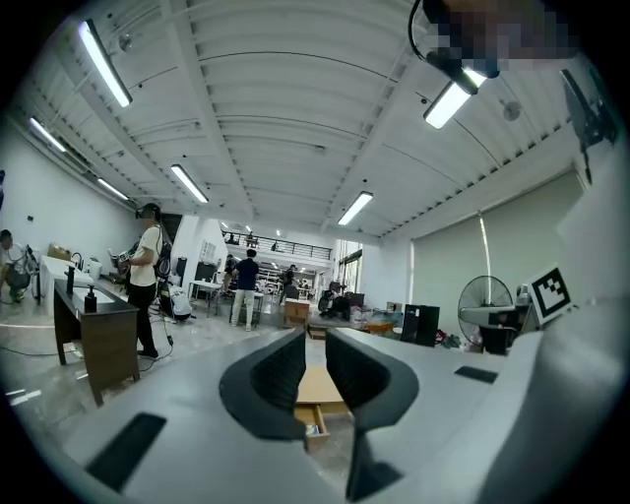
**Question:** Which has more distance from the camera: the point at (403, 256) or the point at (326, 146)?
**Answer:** The point at (403, 256)

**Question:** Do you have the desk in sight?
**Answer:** Yes

